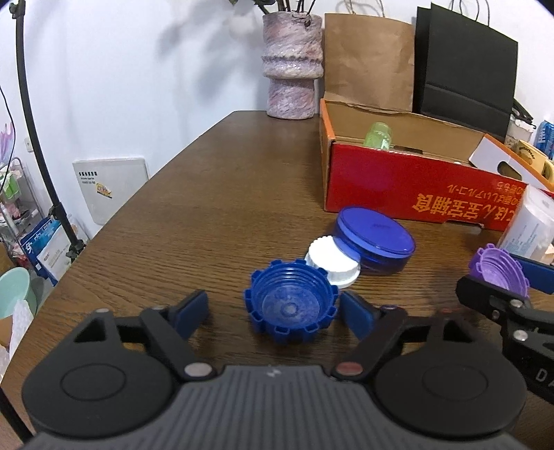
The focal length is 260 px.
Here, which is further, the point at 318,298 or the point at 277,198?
the point at 277,198

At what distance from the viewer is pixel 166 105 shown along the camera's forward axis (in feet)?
2.106

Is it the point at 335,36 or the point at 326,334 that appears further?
the point at 335,36

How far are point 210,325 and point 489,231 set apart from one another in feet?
0.983

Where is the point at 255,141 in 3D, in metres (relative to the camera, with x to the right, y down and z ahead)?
(-0.032, -0.145, 0.400)

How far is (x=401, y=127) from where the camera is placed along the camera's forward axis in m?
0.377

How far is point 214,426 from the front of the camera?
0.130 ft

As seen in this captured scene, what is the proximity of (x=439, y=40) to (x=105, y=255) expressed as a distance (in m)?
0.657

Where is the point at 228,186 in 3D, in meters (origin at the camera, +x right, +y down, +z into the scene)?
(-0.052, -0.050, 0.284)

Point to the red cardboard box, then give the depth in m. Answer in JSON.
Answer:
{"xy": [416, 194], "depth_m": 0.212}

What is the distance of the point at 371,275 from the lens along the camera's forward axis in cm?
18.0

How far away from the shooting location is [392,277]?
17.8cm

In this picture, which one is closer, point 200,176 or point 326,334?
point 326,334

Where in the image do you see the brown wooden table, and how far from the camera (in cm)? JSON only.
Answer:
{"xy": [207, 207], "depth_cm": 25.1}

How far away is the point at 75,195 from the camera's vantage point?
0.931m

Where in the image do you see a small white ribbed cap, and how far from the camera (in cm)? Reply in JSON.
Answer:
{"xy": [333, 263], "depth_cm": 16.8}

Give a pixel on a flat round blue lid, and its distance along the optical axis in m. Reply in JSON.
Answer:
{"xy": [376, 238], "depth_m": 0.172}

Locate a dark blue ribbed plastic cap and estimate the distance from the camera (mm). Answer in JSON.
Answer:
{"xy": [289, 304], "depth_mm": 146}

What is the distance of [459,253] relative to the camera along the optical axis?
19.6cm

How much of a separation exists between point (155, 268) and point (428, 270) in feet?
0.711

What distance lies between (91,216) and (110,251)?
1.064 meters

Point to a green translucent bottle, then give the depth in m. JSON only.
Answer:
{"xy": [377, 136], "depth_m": 0.266}

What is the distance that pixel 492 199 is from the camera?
0.197m
